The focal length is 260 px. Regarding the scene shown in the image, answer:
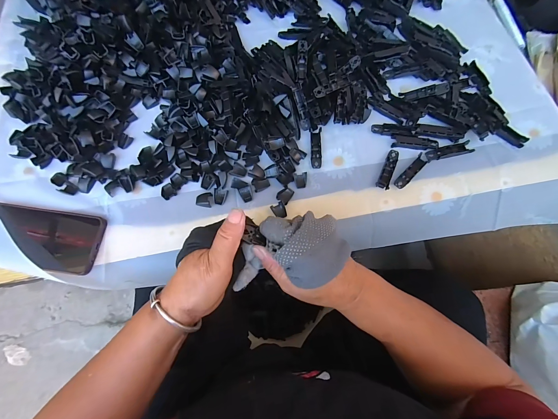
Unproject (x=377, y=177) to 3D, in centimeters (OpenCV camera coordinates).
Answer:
(13.7, -4.4, 36.7)

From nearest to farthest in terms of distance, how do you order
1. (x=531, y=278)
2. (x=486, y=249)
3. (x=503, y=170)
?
(x=503, y=170)
(x=531, y=278)
(x=486, y=249)

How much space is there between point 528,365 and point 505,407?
0.669 feet

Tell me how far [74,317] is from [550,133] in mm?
1152

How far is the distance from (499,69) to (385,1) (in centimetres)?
22.2

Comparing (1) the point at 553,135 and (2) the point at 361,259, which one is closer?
(1) the point at 553,135

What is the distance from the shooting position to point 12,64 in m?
0.461

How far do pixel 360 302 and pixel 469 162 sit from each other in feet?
0.868

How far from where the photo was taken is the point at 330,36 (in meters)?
0.432

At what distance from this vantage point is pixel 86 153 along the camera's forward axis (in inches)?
14.99

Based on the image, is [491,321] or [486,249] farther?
[486,249]

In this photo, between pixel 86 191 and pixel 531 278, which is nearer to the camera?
pixel 86 191

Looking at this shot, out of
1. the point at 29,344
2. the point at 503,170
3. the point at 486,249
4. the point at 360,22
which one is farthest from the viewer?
the point at 29,344

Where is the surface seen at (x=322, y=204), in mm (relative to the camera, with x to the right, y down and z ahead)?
(60, -7, 366)

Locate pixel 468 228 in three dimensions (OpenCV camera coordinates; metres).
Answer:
(0.269, 0.028, 0.376)

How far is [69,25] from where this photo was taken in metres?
0.398

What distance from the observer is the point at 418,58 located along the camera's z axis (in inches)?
16.58

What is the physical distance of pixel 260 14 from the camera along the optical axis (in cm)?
48.0

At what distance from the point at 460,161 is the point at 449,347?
0.801 ft

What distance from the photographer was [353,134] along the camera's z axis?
0.395m

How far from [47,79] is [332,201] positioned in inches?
18.32

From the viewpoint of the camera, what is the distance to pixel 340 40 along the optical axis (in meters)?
0.422

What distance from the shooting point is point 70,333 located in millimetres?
761
